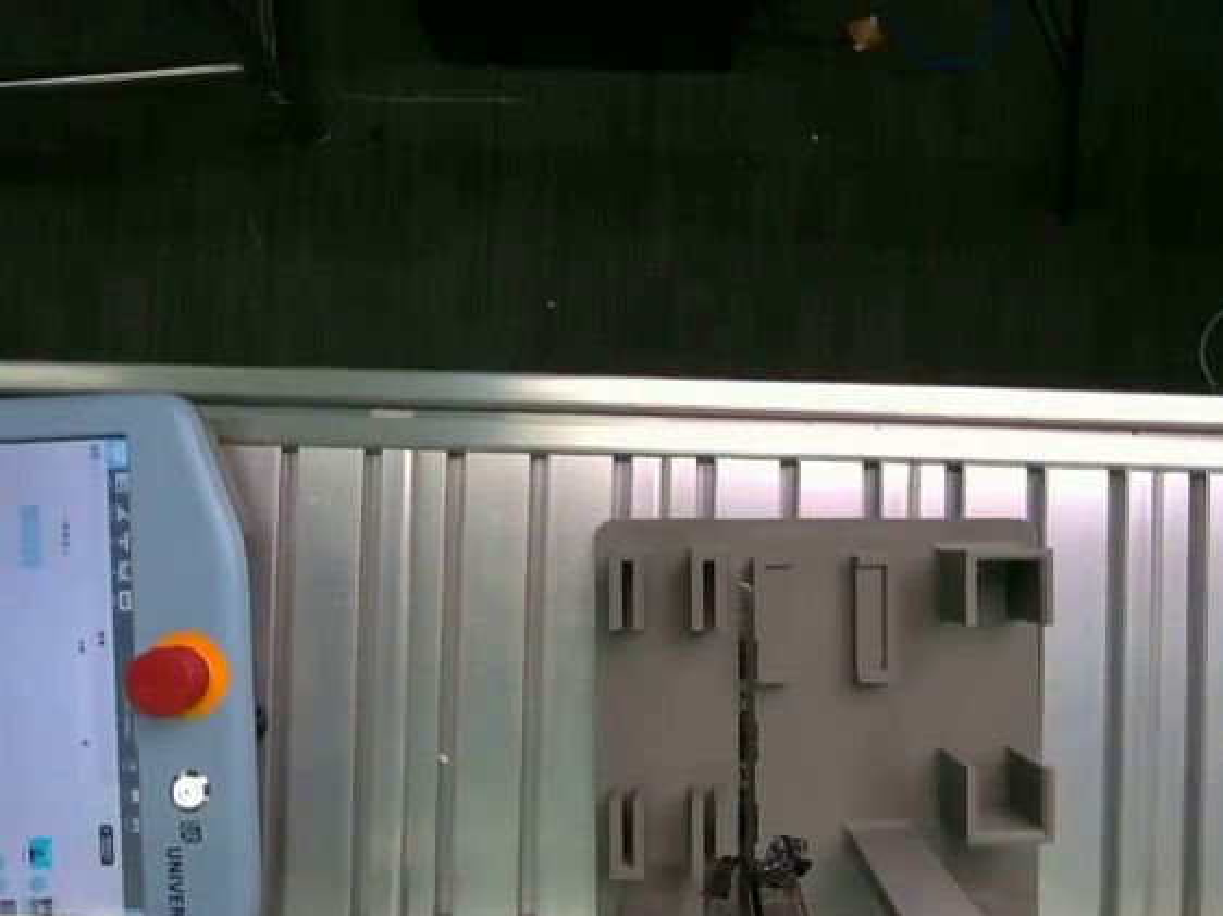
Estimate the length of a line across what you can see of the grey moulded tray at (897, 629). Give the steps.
Physical size ~ 20.7 cm
Opposite edges: (597, 748), (1039, 748)
Size in the image = 1039 - 597 = 442 px
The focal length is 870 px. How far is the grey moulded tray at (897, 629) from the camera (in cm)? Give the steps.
Distance from the camera = focal length * physical size / size in the image = 870 * 20.7 / 442 = 40.7 cm
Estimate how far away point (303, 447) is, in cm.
40.6
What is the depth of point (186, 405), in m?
0.38
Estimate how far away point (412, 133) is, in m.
1.22
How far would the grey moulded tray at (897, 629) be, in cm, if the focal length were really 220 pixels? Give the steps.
Distance from the camera = focal length * physical size / size in the image = 220 * 20.7 / 442 = 10.3 cm
